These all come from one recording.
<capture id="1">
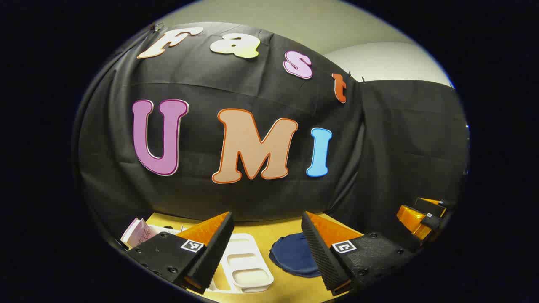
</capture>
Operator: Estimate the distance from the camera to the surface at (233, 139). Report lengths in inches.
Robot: 18.2in
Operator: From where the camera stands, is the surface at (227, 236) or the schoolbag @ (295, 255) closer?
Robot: the surface at (227, 236)
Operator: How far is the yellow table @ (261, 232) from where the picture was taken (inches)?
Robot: 23.0in
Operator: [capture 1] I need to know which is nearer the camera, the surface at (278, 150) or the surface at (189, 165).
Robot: the surface at (189, 165)
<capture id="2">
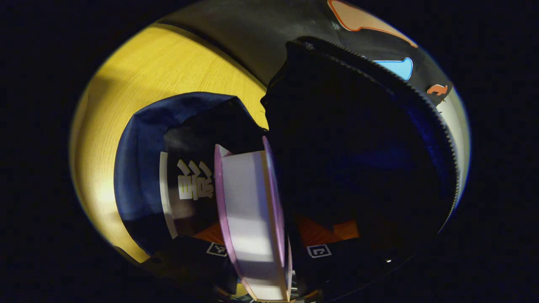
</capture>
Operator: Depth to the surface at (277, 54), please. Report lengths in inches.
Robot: 10.6in
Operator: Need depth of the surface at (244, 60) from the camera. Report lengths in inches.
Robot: 11.8in
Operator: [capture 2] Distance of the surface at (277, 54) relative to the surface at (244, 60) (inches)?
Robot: 3.9in
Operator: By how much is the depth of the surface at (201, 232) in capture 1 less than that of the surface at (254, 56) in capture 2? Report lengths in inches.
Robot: 7.7in
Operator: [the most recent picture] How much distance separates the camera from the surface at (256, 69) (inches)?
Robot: 13.6in
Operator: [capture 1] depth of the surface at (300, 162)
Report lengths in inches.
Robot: 24.7in
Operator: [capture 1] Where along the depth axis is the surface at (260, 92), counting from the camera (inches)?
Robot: 18.0in
